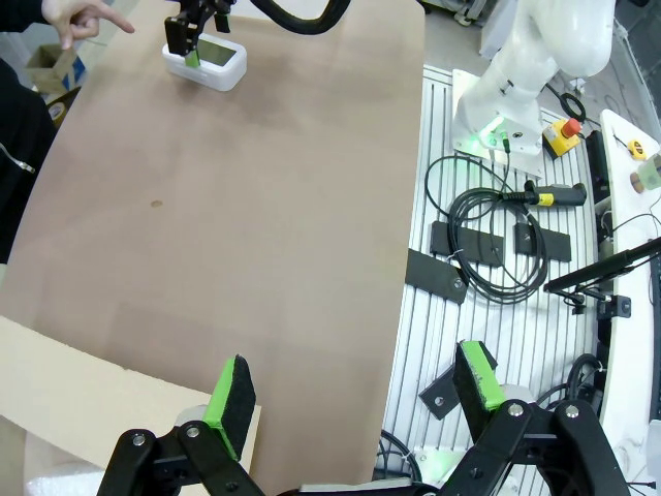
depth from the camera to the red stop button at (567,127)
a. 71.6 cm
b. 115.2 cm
a.

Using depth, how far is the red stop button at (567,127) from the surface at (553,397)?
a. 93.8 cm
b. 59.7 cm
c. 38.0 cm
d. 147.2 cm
b.

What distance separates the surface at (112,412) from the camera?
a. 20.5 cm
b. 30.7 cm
b.

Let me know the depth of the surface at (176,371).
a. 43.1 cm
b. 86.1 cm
a.

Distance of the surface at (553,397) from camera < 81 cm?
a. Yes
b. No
a.

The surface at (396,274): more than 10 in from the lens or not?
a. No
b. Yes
b.

